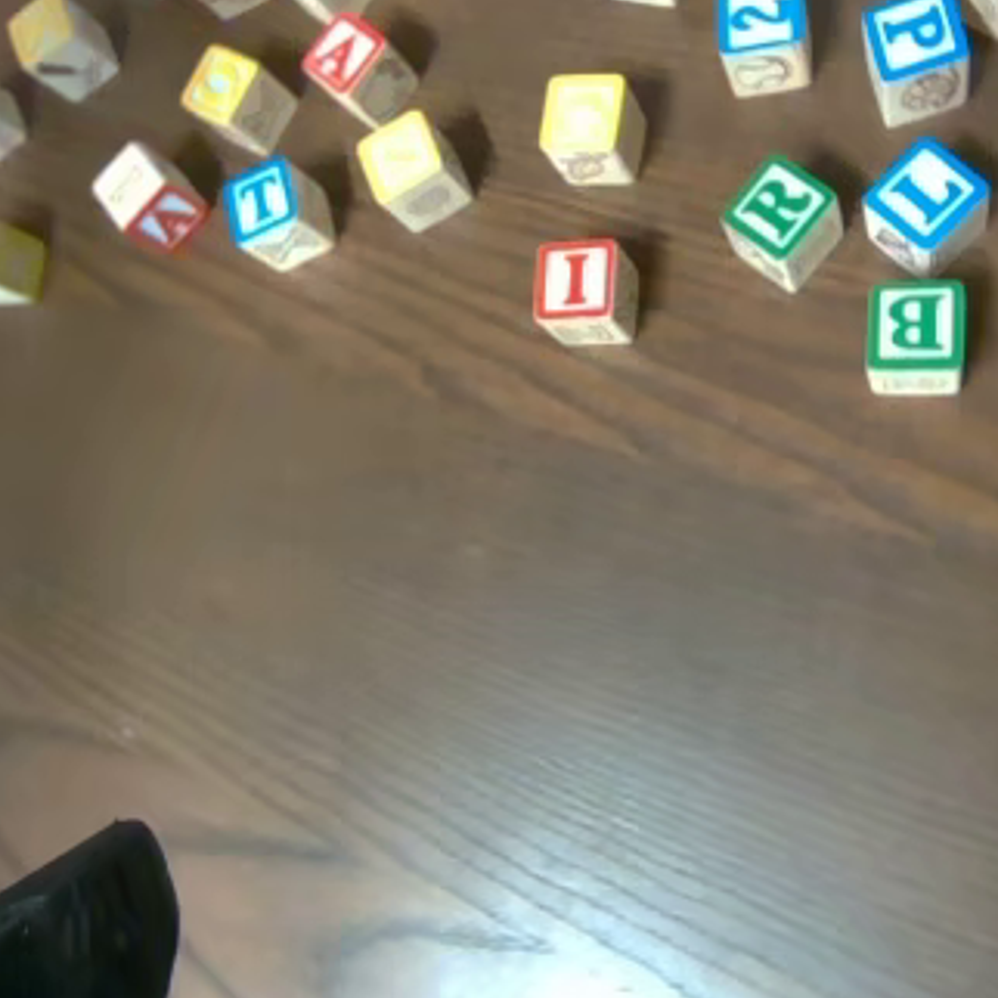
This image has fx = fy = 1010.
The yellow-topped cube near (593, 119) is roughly four centimetres across.
